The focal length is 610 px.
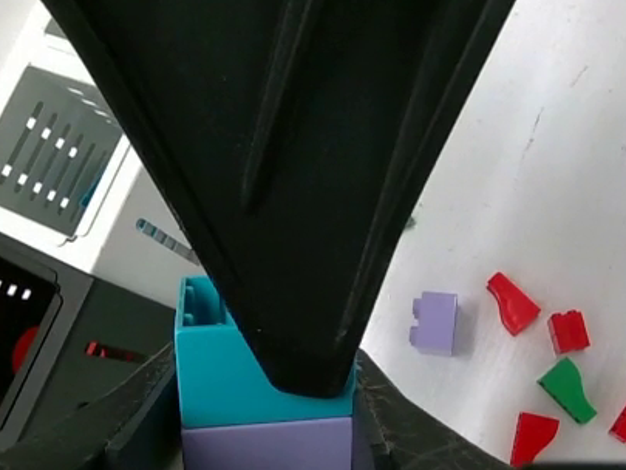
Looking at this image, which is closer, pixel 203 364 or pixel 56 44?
pixel 203 364

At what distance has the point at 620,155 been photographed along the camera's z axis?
1.201ft

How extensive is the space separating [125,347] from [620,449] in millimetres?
269

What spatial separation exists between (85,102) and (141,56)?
0.955 feet

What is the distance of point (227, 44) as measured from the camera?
8.4 centimetres

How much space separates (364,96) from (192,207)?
1.16 inches

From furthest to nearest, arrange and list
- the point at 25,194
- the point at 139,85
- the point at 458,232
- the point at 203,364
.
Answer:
the point at 458,232
the point at 25,194
the point at 203,364
the point at 139,85

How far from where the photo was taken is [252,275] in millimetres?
94

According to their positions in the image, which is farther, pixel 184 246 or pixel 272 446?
pixel 184 246

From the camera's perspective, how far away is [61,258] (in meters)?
0.277

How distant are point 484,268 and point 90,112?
0.253 meters

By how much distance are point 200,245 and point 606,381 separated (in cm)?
31.0

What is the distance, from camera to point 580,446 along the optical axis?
0.324m

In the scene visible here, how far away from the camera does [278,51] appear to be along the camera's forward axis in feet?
0.282

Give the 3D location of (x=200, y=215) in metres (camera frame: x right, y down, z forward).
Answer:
(-0.016, -0.003, 0.088)

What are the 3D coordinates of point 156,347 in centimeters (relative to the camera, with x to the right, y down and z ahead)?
(-9.0, 6.5, 34.4)

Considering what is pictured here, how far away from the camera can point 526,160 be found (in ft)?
1.238

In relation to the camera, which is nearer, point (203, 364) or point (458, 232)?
point (203, 364)

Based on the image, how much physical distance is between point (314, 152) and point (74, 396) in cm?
24.3

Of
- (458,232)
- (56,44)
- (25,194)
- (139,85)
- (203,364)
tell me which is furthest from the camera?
(458,232)

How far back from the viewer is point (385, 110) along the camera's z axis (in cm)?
9.1

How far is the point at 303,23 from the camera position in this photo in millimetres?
84

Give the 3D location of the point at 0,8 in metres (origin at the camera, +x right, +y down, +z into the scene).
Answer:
(-0.262, -0.189, 0.514)
